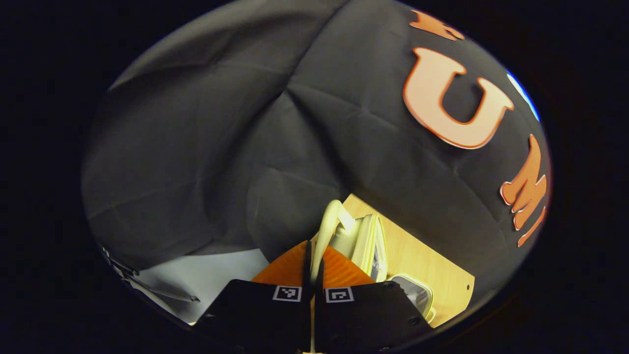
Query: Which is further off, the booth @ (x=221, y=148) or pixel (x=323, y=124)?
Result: Pixel (x=323, y=124), by depth.
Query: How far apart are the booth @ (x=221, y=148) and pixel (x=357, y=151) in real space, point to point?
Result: approx 46.6 cm
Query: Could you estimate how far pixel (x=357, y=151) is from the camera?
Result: Roughly 54.5 cm from the viewpoint.
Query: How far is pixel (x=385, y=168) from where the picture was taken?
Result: 52.6 cm.
